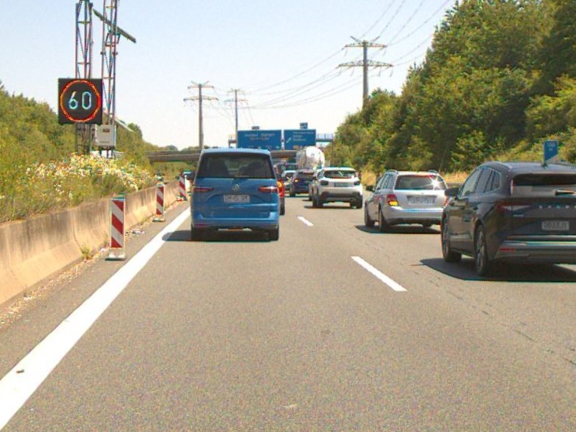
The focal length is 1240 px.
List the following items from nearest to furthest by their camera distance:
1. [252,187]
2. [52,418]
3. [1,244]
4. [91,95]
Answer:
[52,418] < [1,244] < [252,187] < [91,95]

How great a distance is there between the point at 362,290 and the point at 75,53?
17.6m

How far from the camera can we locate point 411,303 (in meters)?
14.2

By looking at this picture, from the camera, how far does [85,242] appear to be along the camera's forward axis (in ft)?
67.6

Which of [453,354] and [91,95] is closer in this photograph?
[453,354]

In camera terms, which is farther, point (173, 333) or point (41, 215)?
point (41, 215)

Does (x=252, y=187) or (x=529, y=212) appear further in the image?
(x=252, y=187)

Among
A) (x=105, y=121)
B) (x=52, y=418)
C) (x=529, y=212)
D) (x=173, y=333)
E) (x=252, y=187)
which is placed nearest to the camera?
(x=52, y=418)

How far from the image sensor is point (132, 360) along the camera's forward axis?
993cm

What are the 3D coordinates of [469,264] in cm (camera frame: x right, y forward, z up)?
(293, 2024, -75)

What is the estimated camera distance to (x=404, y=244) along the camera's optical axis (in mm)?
25357

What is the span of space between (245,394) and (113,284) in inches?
315

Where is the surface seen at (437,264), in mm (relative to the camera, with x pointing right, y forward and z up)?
(2397, 20138, -740)

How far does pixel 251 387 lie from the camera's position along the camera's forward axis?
28.8 feet

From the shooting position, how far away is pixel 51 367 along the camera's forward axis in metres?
9.48

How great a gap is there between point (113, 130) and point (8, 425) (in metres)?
29.3

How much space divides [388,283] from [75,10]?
17084mm

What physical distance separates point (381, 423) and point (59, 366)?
119 inches

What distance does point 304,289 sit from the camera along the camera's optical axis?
15802 millimetres

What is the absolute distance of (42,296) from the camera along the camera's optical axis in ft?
48.5

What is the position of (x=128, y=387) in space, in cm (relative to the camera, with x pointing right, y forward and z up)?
(-112, 878, -115)

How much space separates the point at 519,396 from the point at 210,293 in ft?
23.6

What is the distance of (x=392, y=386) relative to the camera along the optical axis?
350 inches
